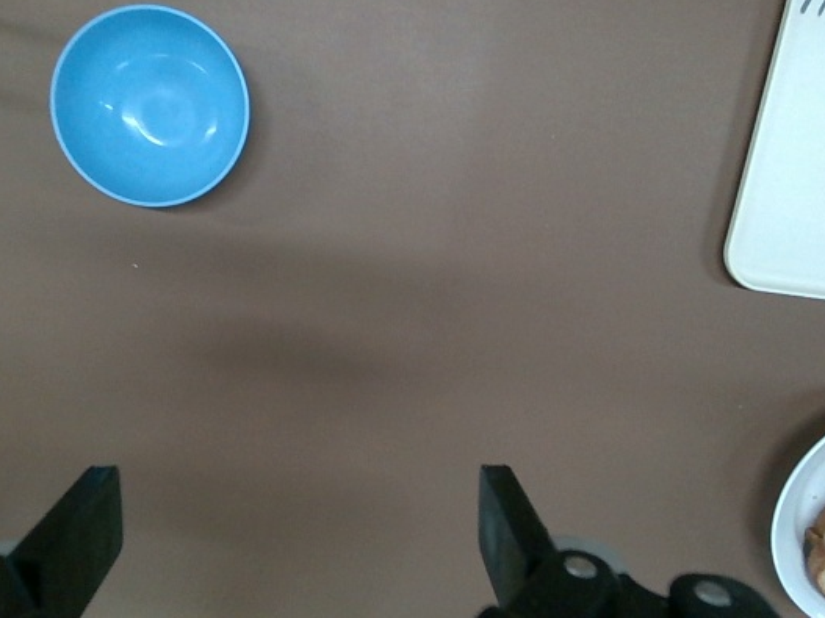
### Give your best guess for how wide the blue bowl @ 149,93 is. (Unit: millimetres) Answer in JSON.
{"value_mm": 133}

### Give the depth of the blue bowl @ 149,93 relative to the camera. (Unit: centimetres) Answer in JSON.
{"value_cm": 44.4}

